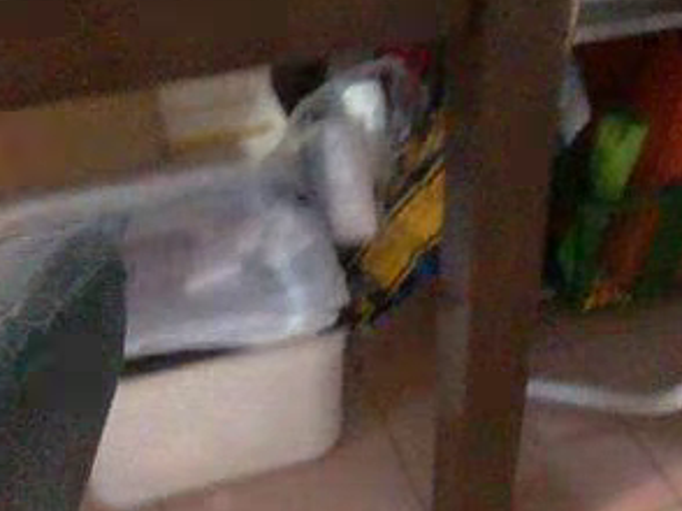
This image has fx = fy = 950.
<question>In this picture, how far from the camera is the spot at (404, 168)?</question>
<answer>42.1 in.</answer>
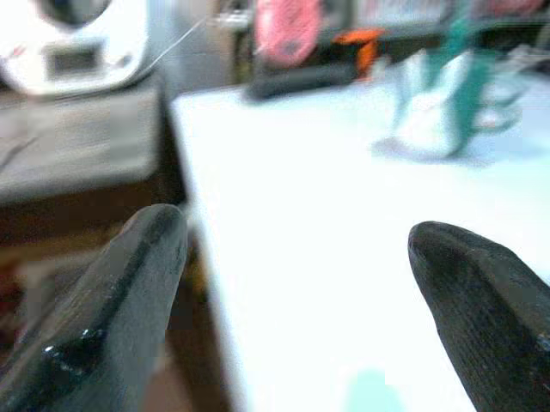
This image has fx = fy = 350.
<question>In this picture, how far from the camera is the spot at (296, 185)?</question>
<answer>13.2 in.</answer>
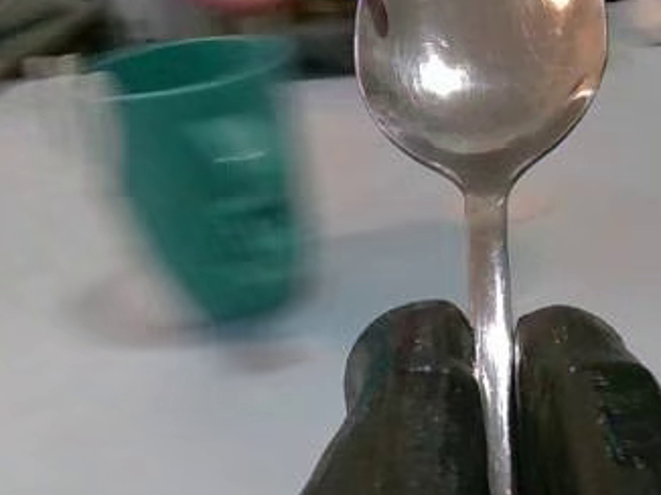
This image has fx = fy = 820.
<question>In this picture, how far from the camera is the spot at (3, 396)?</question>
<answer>11.7 in.</answer>
